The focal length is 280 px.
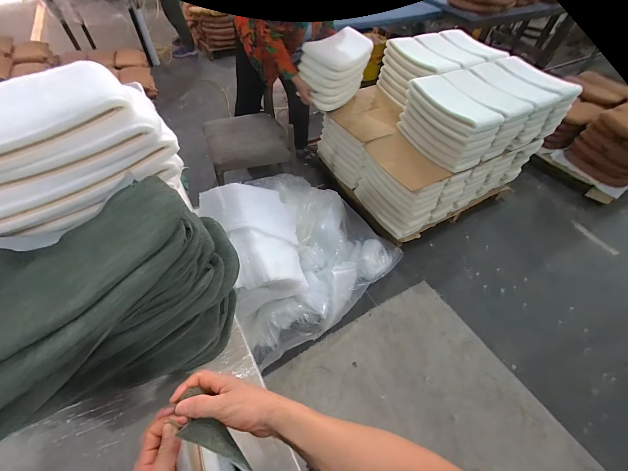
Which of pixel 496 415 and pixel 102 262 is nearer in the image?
pixel 102 262

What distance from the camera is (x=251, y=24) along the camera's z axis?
4.693ft

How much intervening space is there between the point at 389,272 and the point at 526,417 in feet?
2.728

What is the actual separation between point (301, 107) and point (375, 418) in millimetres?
1866

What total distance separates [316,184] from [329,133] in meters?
0.442

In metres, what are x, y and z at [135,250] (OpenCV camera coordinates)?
(-0.305, 0.025, 0.481)

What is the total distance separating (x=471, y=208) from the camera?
1.796 m

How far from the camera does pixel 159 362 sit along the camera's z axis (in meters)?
0.538

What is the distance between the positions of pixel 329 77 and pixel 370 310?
1222 millimetres

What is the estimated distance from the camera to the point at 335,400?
4.005ft

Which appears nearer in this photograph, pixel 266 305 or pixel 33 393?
pixel 33 393

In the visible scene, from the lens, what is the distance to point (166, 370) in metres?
0.548

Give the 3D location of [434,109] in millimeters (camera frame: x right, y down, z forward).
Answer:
(571, -599, 1333)

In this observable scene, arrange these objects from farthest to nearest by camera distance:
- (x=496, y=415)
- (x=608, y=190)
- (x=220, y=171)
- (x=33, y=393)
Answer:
(x=608, y=190) → (x=220, y=171) → (x=496, y=415) → (x=33, y=393)

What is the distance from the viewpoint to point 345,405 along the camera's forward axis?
1205mm

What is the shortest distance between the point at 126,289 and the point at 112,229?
15.7cm

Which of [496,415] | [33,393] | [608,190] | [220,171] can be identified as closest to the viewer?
[33,393]

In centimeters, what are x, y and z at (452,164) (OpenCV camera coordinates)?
(67.5, -34.7, 137.6)

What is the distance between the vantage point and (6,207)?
1.770ft

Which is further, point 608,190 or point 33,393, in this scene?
point 608,190

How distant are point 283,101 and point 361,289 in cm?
205.9

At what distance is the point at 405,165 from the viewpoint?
1.420 m

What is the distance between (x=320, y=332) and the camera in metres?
1.309
